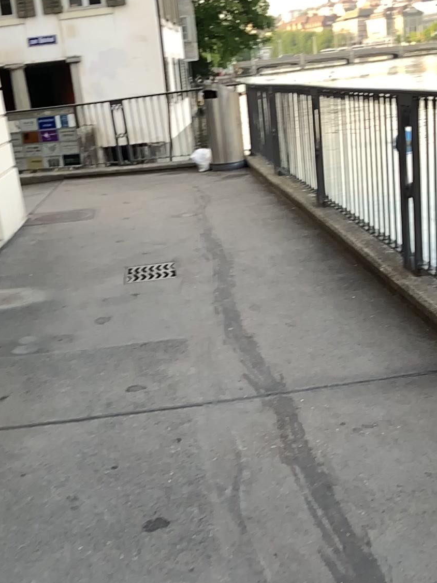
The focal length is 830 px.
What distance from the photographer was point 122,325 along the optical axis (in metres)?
4.75

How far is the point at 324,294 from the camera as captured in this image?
489 centimetres

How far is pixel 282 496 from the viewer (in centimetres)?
271

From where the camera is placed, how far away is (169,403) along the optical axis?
11.8 ft

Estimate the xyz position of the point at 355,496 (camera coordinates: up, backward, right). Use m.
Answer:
(-0.66, -2.66, 0.45)

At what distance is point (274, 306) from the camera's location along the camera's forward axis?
4773 millimetres

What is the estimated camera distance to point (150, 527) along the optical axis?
103 inches

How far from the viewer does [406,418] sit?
3.17 metres

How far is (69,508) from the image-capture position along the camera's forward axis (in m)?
2.78

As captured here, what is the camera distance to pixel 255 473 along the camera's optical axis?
2893mm
